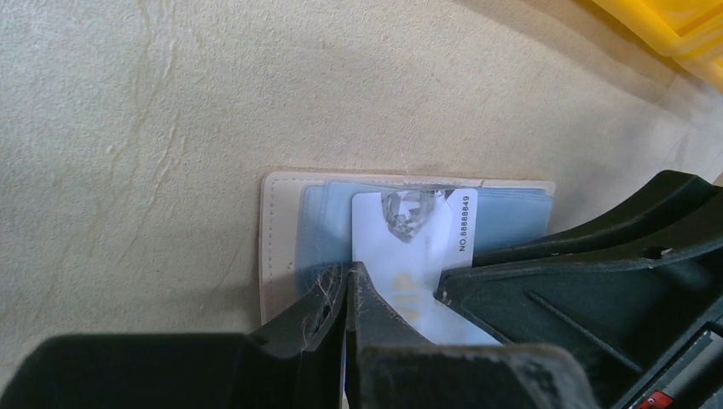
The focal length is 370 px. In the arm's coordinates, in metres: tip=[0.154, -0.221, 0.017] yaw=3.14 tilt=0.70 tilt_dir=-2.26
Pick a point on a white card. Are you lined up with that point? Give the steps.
White card: at (413, 225)
Spot straight below the gripper: (339, 261)
Gap right in the picture ~ 0.027 m
Gap up in the picture ~ 0.017 m
Picture right, in the arm's axes = (cos(yaw), sin(yaw)) = (cos(3.14), sin(3.14)) = (-1.000, 0.002)
Picture up, in the arm's axes = (-sin(yaw), cos(yaw)) = (-0.002, -1.000)
Move = gap right * picture right + gap up * picture up = 0.027 * (-1.000, 0.002) + 0.017 * (-0.002, -1.000) = (-0.027, -0.017) m
Target = tip + move = (0.154, -0.221) + (-0.027, -0.017) = (0.127, -0.238) m
Distance to move = sqrt((-0.027)**2 + (-0.017)**2) = 0.032 m
Lined up (within 0.02 m)? 0.032 >= 0.02, so no
